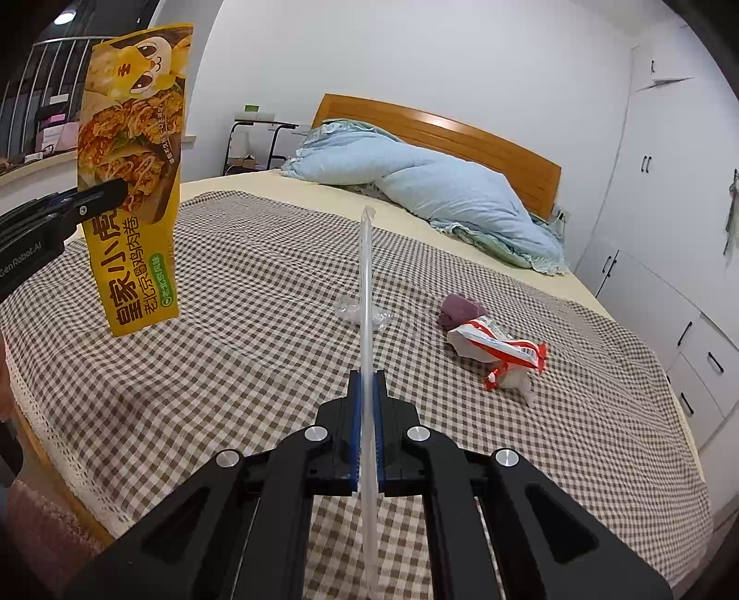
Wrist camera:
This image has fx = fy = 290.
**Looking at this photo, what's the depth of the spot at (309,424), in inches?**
Its depth is about 8.7 inches.

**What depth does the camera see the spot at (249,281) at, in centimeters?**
The depth is 38.8 centimeters.

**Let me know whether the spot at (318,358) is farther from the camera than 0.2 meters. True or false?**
true

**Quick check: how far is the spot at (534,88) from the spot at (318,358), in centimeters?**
Close to 216.9 centimeters.

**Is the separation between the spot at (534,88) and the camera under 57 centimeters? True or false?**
false

